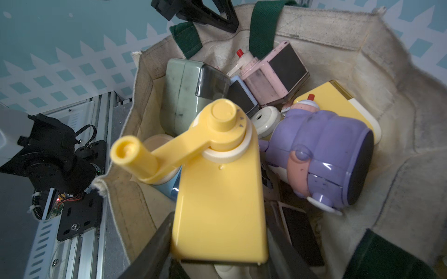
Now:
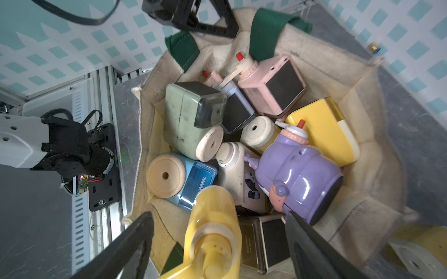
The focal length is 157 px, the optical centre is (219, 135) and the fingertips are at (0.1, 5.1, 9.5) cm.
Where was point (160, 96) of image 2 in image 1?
[160, 72]
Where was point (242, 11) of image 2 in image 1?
[242, 8]
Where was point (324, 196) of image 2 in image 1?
[359, 151]
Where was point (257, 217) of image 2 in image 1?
[275, 201]
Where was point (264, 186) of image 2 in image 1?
[278, 164]
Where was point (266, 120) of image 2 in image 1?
[271, 107]
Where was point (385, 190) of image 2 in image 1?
[433, 131]
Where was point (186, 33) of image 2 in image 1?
[190, 24]
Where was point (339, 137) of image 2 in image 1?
[353, 113]
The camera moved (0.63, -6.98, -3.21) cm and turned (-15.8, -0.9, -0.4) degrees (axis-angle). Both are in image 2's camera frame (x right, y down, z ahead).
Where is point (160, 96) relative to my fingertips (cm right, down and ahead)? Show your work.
In image 1: (160, 72)
Lens distortion: small
Without the rotation = (160, 72) rotated by (15.8, 0.9, 0.4) degrees = (154, 14)
Disparity in y = 14 - 96 = -82 px
Pixels from centre = 14 - 135 = -121 px
Depth = (focal length * move down - pixels from centre * move ahead) / disparity = (157 * (-6.98) - (-121) * (-3.21)) / (-82) = (-1095.86 - 388.41) / (-82) = -1484.27 / (-82) = 18.1 cm
Right of the camera ≈ -6.9 cm
Down from the camera ≈ -4.2 cm
From the fingertips = (right, down, depth) - fingertips = (-6.9, -4.2, 18.1) - (0.1, 5.1, 9.5) = (-7.0, -9.3, 8.6) cm
Is that point where the fingertips would close? no
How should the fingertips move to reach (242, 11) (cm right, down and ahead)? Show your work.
In image 1: (242, 8)
Lens distortion: small
Without the rotation = (242, 8) rotated by (15.8, 0.9, 0.4) degrees = (254, -88)
Disparity in y = -88 - 11 = -99 px
Pixels from centre = -88 - 135 = -223 px
Depth = (focal length * move down - pixels from centre * move ahead) / disparity = (157 * (-6.98) - (-223) * (-3.21)) / (-99) = (-1095.86 - 715.83) / (-99) = -1811.69 / (-99) = 18.3 cm
Right of the camera ≈ 2.7 cm
Down from the camera ≈ -13.5 cm
From the fingertips = (right, down, depth) - fingertips = (2.7, -13.5, 18.3) - (0.1, 5.1, 9.5) = (2.6, -18.6, 8.8) cm
Is that point where the fingertips would close? no
